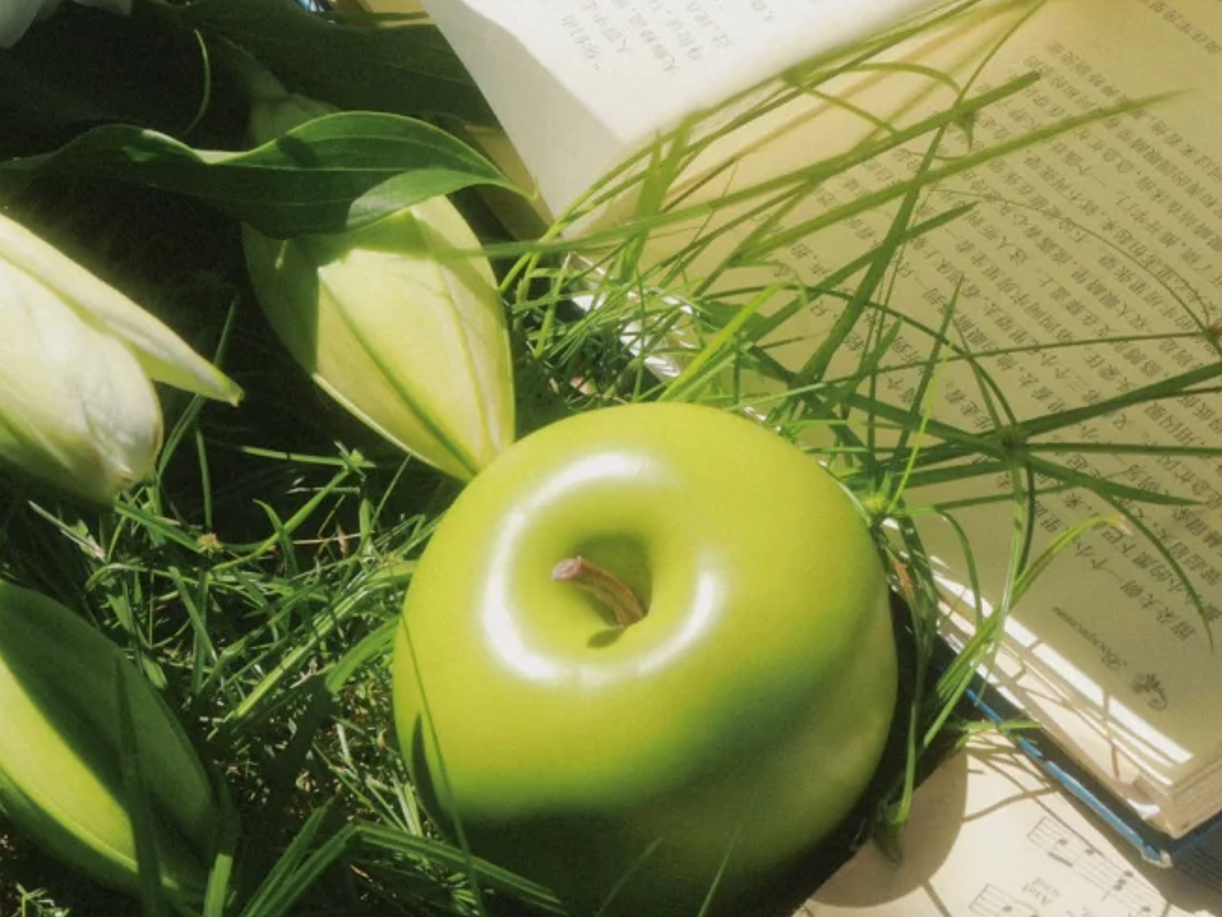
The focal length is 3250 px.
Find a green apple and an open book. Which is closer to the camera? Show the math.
Green apple: at (649, 664), depth ~ 43.1 cm
Open book: at (1044, 111), depth ~ 52.5 cm
Depths: 43.1 < 52.5
Closer to the camera: green apple
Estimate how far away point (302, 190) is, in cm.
48.1
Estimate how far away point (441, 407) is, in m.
0.47
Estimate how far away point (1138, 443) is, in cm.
47.9
